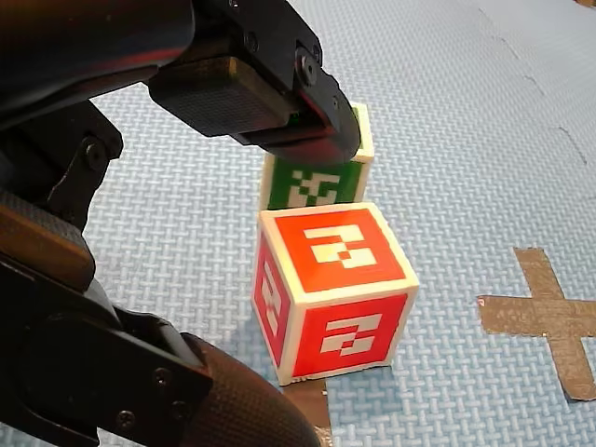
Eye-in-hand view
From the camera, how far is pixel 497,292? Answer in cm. ~19.8cm.
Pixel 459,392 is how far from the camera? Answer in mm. ~167mm.
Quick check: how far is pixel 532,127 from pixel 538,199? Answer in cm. ~6.4cm.
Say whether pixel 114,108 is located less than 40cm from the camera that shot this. Yes.
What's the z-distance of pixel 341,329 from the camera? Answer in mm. ~153mm.
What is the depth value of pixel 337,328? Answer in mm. ~152mm.
